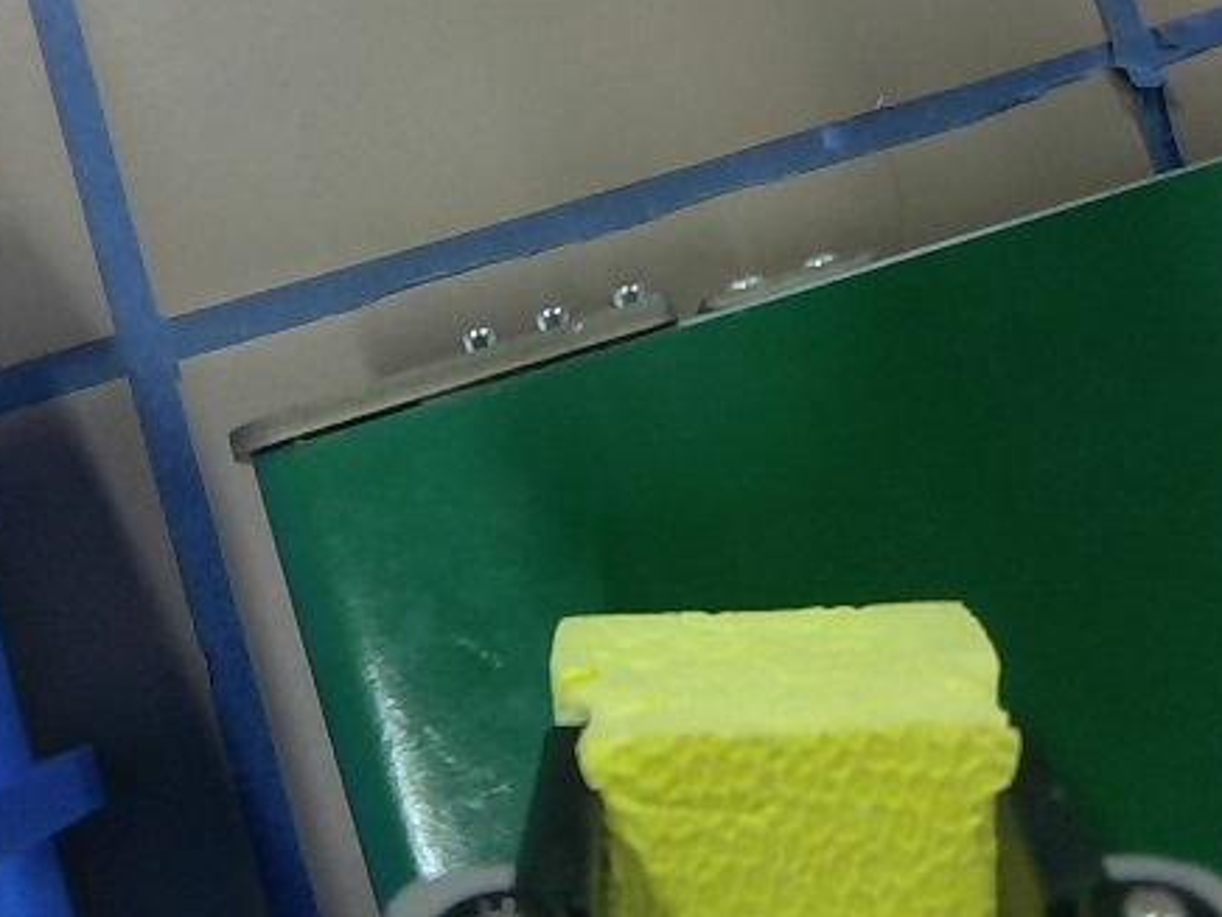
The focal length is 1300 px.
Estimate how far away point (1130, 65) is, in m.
0.31
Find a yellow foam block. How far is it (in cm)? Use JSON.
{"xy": [797, 769], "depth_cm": 14.0}
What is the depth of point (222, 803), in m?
0.28
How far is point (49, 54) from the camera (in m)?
0.30
